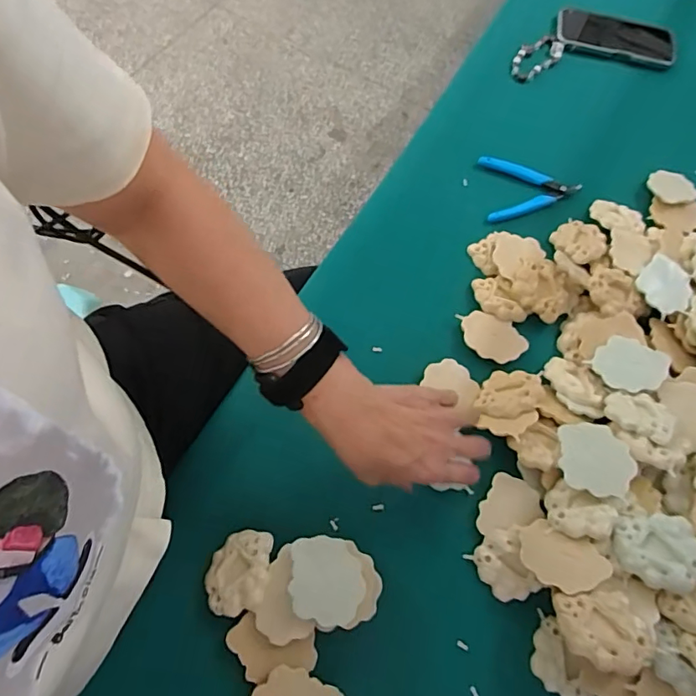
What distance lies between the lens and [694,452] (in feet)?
1.44

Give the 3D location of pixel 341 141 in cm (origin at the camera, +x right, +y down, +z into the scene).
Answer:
(-2.1, -64.0, 157.8)

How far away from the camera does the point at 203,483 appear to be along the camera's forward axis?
45.0cm

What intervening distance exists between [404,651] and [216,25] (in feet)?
6.41

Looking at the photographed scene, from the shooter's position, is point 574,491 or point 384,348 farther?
point 384,348

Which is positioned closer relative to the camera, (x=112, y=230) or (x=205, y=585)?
(x=112, y=230)

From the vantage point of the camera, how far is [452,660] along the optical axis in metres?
0.41

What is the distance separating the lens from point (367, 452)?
36.9cm

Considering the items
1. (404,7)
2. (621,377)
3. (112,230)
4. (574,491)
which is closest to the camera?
(112,230)

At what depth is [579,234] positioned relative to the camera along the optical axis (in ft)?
1.90

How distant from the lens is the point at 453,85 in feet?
2.27

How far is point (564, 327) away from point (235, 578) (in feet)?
1.31

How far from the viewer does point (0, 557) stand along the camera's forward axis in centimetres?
18.0

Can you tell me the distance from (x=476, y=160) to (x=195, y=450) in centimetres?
46.5

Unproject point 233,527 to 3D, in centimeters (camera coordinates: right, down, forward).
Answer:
(-9.8, 15.4, 43.8)

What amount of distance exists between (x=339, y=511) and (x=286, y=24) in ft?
5.97

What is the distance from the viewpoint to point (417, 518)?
1.489 ft

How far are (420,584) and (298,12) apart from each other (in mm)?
1922

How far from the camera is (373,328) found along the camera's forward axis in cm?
52.2

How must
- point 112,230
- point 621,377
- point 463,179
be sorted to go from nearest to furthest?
point 112,230 < point 621,377 < point 463,179

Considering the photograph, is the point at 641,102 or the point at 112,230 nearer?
the point at 112,230

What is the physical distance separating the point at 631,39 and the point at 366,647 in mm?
845

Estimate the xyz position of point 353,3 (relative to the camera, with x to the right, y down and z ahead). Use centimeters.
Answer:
(2.1, -124.4, 184.4)
